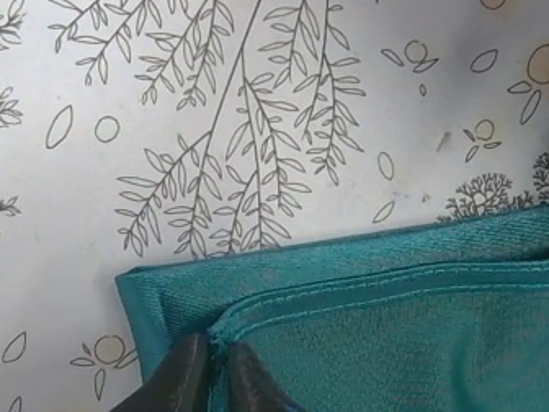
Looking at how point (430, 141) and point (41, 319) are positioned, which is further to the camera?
point (430, 141)

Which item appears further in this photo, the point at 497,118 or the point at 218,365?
the point at 497,118

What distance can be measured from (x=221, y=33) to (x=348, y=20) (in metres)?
0.03

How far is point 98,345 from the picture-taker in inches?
6.22

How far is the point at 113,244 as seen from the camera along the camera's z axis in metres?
0.16

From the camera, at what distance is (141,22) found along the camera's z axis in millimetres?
158

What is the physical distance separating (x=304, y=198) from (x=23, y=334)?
0.08 m

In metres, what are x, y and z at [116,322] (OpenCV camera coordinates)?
(-0.040, 0.030, 0.159)

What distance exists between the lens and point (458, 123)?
179 mm

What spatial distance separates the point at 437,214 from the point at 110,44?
0.10m

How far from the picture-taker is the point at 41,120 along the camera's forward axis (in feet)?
0.50

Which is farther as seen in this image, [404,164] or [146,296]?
[404,164]

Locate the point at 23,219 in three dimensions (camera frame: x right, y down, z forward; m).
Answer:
(-0.061, 0.003, 0.153)

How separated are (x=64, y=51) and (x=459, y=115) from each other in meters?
0.10

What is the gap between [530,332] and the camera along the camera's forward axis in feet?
0.60

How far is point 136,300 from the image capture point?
15.5 centimetres

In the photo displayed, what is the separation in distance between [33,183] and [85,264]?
23 mm

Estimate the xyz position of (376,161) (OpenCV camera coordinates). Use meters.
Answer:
(0.027, -0.011, 0.174)

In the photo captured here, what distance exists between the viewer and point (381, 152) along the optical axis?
174mm

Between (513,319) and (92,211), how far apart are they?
0.12 meters

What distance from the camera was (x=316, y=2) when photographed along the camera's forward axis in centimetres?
16.8
